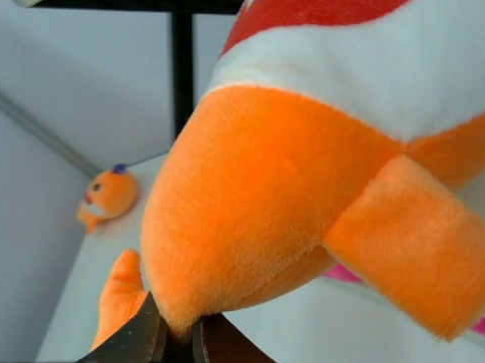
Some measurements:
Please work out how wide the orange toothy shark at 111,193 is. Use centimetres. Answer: 9.6
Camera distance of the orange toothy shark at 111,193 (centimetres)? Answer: 81.0
